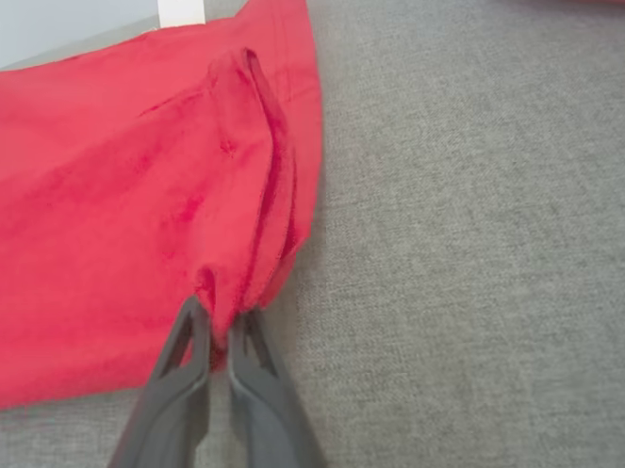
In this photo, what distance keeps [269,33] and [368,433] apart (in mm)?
171

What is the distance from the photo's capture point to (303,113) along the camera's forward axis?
17.4 cm

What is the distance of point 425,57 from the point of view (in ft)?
0.62

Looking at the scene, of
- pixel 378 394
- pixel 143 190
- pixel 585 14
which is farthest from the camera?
pixel 585 14

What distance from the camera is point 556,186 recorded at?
14.3 cm

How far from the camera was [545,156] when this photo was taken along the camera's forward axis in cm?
15.0

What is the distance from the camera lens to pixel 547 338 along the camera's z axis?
0.12 meters

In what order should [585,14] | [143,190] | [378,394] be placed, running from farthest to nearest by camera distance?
1. [585,14]
2. [143,190]
3. [378,394]

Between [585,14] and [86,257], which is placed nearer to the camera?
[86,257]

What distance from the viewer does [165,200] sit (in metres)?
0.14

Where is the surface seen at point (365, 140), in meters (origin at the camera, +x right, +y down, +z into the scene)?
(0.018, -0.032, 0.166)

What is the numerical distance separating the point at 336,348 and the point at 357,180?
0.192 ft

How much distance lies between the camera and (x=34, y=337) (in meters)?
0.13

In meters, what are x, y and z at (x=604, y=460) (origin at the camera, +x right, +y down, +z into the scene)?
(0.060, 0.047, 0.102)

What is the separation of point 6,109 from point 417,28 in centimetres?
20.3

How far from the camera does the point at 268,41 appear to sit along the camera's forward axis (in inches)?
8.09

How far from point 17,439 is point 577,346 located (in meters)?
0.15

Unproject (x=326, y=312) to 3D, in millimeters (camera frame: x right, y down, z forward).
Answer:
(4, 21, 128)

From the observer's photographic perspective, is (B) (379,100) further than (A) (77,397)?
Yes

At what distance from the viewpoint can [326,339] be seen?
0.12 m

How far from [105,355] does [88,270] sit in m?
0.03

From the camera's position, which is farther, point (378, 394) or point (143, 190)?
point (143, 190)

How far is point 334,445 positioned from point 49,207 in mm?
119
